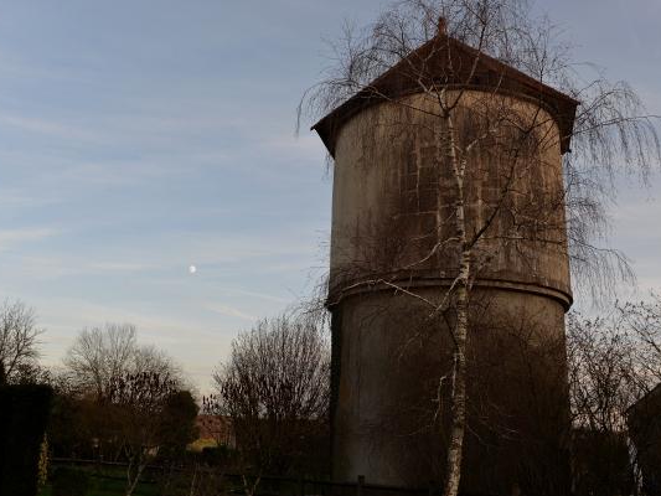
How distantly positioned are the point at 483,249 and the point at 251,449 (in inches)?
378

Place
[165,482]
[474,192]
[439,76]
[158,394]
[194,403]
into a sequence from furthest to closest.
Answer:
[194,403], [158,394], [165,482], [474,192], [439,76]

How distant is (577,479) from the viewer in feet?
40.1

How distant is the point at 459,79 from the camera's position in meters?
11.0

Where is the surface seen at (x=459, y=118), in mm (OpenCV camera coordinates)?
(2324, -2333, 12419)

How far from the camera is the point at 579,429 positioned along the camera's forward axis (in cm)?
1219

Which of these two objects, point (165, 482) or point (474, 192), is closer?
point (474, 192)

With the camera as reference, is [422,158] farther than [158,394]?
No

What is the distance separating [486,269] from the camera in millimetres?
13324

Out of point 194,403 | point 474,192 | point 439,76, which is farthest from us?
point 194,403

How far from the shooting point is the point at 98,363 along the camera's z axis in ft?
179

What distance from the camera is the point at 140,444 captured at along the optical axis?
18.9 metres

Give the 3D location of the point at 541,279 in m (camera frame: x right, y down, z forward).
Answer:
(4.20, 0.63, 13.70)

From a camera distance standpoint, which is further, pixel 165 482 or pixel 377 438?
pixel 165 482

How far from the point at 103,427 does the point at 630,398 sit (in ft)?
84.2

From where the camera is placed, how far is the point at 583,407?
12191mm

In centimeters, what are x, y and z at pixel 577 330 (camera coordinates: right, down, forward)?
(464, 155, 1289)

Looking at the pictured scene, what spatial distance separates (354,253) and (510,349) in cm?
388

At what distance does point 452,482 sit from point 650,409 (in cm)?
469

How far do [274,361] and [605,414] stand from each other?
35.7ft

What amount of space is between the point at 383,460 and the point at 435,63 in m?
7.93

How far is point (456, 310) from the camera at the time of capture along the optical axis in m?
9.91

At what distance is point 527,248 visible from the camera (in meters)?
13.7
